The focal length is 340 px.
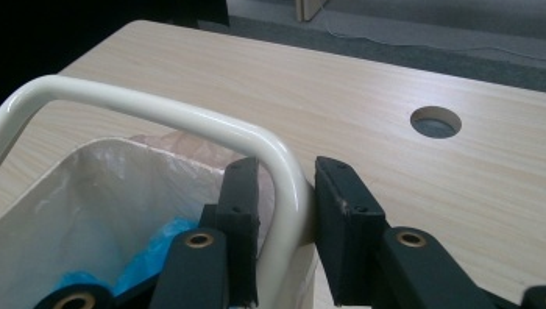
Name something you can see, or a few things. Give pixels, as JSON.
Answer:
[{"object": "cream ring", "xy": [159, 116]}]

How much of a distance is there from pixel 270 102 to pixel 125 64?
262 mm

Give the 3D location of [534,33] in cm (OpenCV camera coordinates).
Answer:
(112.9, -52.3, 153.6)

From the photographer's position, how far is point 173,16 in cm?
151.3

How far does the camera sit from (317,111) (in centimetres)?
39.9

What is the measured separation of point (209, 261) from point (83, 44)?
130.8 cm

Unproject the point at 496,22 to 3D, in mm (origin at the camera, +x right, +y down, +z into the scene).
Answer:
(1025, -604, 1618)

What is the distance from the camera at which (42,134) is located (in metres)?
0.43

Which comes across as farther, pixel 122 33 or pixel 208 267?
pixel 122 33

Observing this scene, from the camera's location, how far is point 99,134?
41.9cm

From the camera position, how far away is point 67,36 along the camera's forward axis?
1.07 m

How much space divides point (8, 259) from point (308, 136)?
0.28 metres

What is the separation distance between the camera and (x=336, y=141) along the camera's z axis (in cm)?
36.5

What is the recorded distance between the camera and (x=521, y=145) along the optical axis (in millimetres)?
336

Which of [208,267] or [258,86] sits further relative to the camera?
[258,86]

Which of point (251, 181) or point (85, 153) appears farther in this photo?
point (85, 153)

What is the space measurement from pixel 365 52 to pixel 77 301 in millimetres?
1654

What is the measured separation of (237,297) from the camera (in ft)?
0.25
